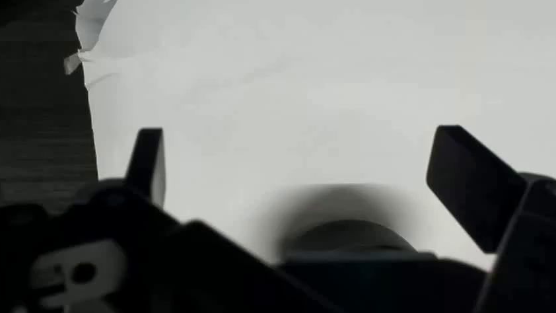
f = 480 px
Q1. Estimate depth: the point at (211, 181). Give it in cm. Use a full sentence.
A1. Seen from the camera, the point at (211, 181) lies at a depth of 50.2 centimetres.

Q2. Find the distance between the bowl seen at (351, 236) and the camera. Give it in cm. Use a full sentence.
A2. The bowl seen at (351, 236) appears at a camera distance of 50.4 centimetres.

Q3. between the point at (34, 151) and the point at (285, 109) which is further from camera
Use a full sentence.
A3. Between the point at (285, 109) and the point at (34, 151), the one that lies farther from the camera is the point at (34, 151).

Q4. Is the point at (453, 197) nearer than 7.7 centimetres to the camera or not?
A4. no

Q5. Work out how far the bowl seen at (351, 236) is from the point at (280, 111). Give it in cm. Use a full sentence.
A5. As the crow flies, the bowl seen at (351, 236) to the point at (280, 111) is 14.6 centimetres.

